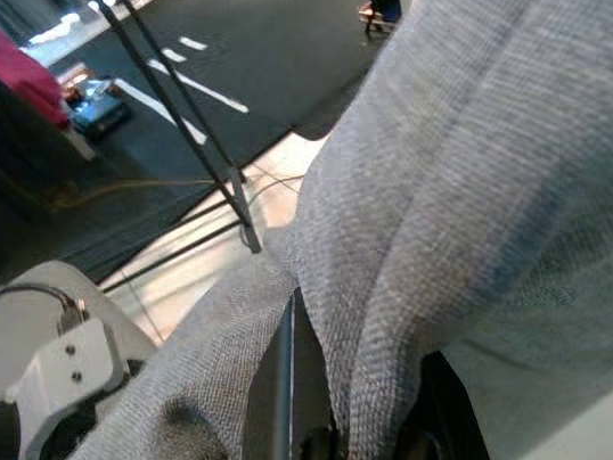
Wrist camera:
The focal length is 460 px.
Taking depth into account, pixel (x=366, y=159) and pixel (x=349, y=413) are 0.037 m apart.
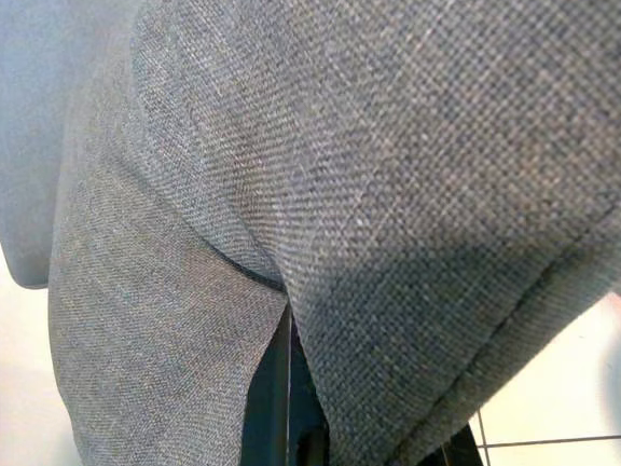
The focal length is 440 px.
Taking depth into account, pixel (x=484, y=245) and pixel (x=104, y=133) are 0.122 m apart.
